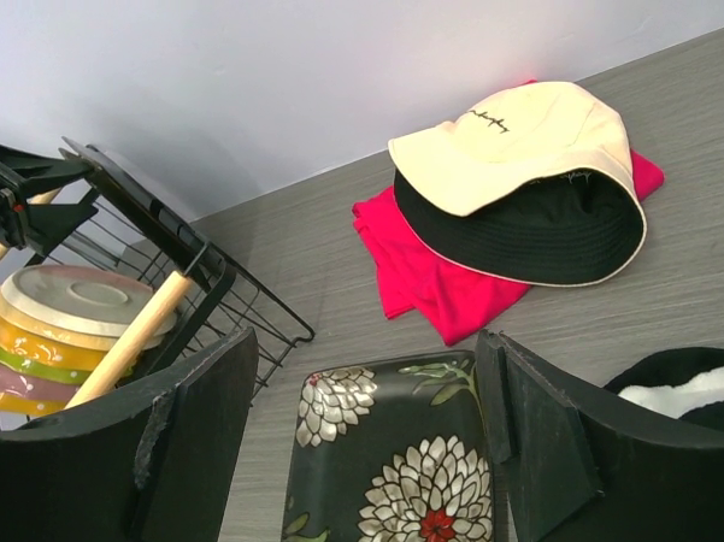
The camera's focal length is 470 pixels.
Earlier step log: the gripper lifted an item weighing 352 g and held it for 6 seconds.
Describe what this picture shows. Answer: A gripper's dark jaws are over a grey wood-grain surface with a dark flowered dish, a cream and black bucket hat on a red cloth, a black-and-white item at the right, and a black wire rack holding colorful bowls.
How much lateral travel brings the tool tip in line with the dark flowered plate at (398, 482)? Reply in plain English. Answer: Maybe 2.2 cm to the right.
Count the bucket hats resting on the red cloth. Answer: There is one bucket hat on the red cloth.
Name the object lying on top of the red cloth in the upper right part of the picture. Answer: It is a cream bucket hat with a black inside.
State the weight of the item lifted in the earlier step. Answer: The item weighed 352 g.
